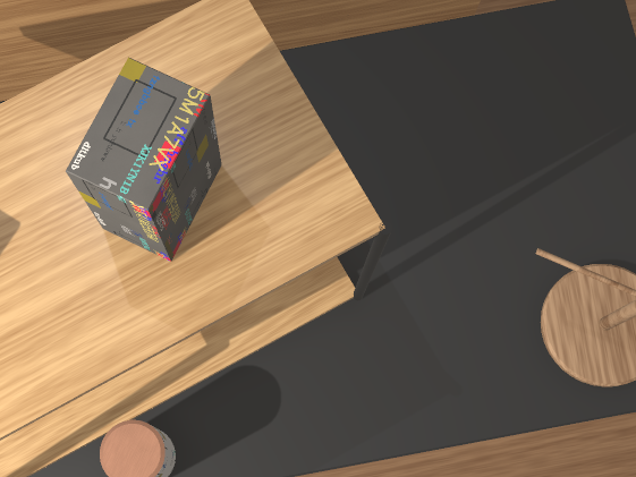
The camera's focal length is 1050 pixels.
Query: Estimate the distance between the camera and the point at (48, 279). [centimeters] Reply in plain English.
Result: The camera is separated from the point at (48, 279) by 88.7 cm.
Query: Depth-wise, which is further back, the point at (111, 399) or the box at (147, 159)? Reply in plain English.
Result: Of the two, the point at (111, 399) and the box at (147, 159), the farther is the point at (111, 399).
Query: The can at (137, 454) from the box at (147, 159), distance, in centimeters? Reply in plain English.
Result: Measured point to point, the can at (137, 454) and the box at (147, 159) are 41.1 cm apart.
